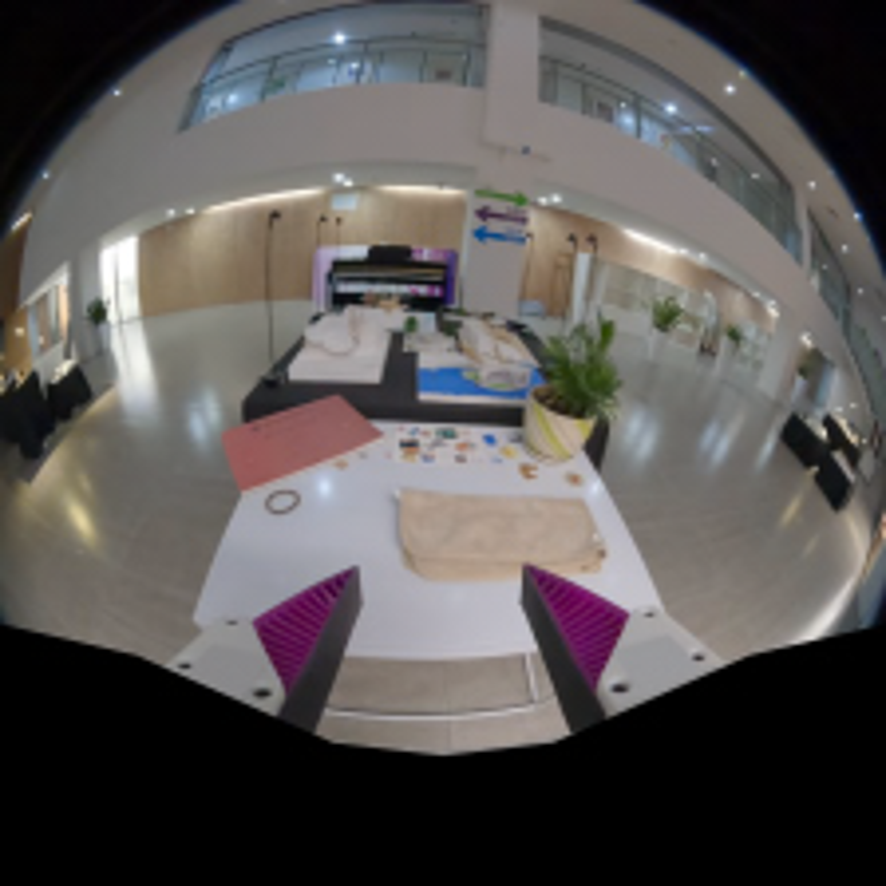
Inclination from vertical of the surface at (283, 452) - 88°
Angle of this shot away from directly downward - 55°
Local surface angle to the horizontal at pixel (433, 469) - 0°
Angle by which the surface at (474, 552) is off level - 1°
